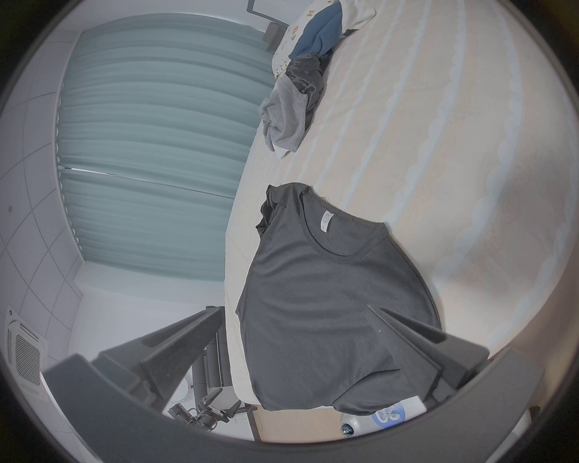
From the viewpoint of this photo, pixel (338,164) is 0.233 metres away.
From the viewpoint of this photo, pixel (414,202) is 0.127 metres away.
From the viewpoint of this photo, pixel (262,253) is 0.456 metres away.
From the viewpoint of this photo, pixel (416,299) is 0.108 metres away.
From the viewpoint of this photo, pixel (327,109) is 0.277 metres away.
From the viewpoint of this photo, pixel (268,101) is 0.338 metres away.
